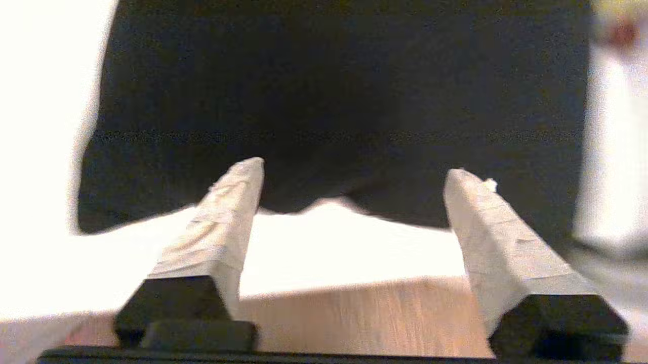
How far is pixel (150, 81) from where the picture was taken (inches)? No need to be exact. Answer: 12
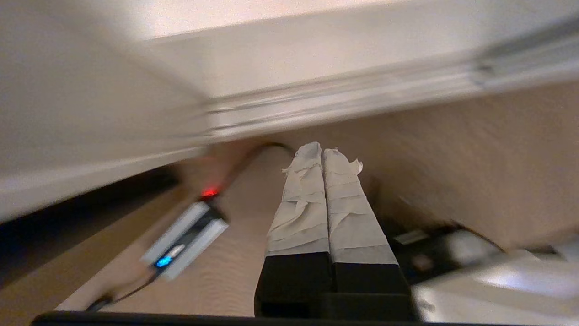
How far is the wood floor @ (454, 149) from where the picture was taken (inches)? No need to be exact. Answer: 37
